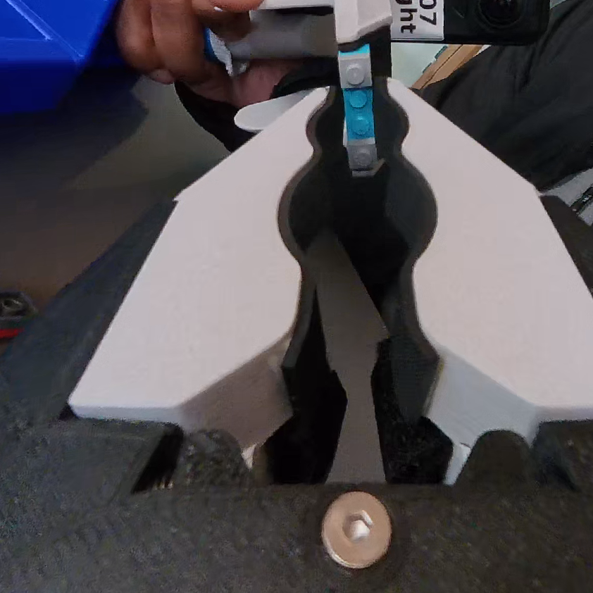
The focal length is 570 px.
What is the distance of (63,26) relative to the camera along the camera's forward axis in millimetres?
217

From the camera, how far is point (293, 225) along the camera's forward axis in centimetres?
9.5

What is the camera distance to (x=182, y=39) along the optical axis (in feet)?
0.730

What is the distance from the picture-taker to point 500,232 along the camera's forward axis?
85 mm

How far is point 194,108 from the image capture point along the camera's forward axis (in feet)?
1.016

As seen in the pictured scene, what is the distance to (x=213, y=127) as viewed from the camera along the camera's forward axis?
1.052 feet

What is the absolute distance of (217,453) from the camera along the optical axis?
2.62 inches
